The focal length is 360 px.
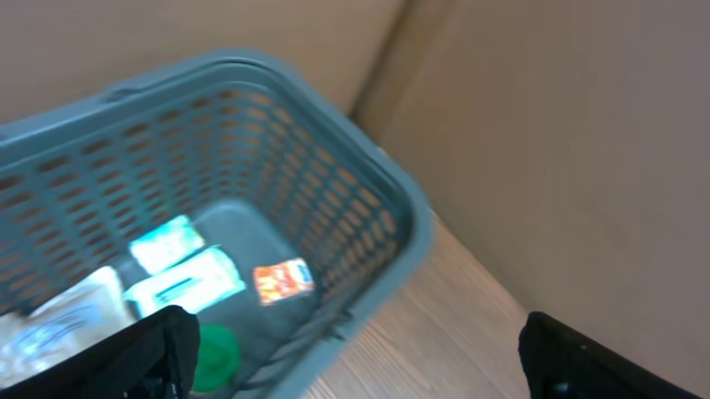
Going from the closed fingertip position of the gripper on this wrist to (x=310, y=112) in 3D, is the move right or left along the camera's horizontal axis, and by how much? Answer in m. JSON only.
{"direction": "left", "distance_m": 0.050}

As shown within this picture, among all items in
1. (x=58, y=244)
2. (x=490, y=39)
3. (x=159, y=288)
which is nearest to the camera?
(x=58, y=244)

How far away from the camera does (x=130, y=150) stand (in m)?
0.367

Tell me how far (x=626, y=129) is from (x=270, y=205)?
50.3 centimetres

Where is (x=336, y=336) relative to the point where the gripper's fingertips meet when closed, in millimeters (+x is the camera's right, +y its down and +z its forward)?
(-14, 69, 176)

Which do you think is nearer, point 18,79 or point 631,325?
point 18,79

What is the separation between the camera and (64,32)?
334 millimetres

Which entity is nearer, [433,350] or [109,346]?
[109,346]

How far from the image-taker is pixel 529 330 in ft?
0.303

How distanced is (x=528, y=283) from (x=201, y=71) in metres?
0.658

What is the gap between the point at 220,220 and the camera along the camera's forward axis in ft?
1.806

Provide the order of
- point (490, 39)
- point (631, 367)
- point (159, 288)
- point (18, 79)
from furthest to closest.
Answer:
point (490, 39) > point (159, 288) > point (18, 79) > point (631, 367)

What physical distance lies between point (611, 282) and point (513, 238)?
166 mm

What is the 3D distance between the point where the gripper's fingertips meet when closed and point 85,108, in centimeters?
32.6

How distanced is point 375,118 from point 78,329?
2.123ft

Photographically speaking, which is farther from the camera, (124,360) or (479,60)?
(479,60)

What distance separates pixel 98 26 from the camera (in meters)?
0.348

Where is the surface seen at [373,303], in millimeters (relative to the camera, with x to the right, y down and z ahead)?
(14, 83, 291)

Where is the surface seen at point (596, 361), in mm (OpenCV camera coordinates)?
(45, 31, 67)

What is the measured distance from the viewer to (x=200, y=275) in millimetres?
478

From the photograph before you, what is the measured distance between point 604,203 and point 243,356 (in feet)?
1.827

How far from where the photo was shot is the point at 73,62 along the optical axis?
0.359m

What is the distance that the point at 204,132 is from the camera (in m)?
0.427

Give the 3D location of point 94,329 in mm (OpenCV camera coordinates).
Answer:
(-288, 143, 393)

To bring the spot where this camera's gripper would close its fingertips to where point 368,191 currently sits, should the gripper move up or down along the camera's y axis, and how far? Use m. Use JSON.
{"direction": "up", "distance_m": 0.044}

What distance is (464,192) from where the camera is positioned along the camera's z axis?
0.719 meters

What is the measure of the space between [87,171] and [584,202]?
647 mm
